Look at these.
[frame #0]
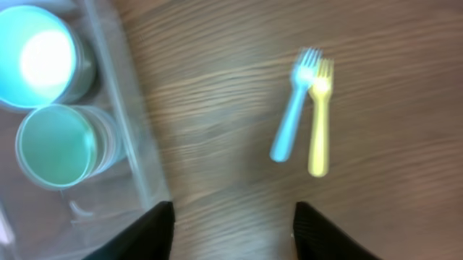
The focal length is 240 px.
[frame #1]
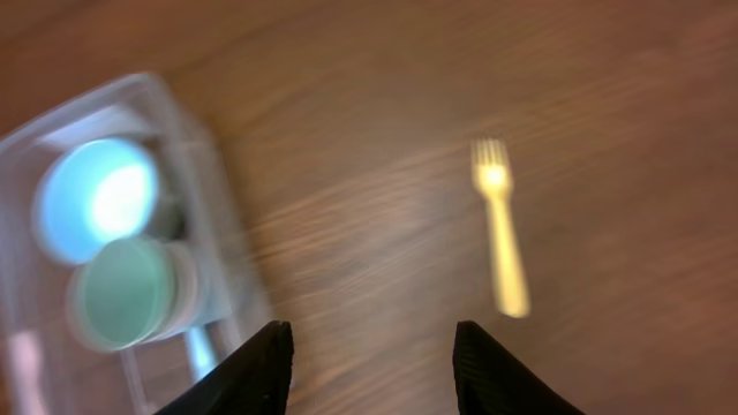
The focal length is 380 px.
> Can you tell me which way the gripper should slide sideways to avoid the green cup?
right
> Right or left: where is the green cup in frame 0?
left
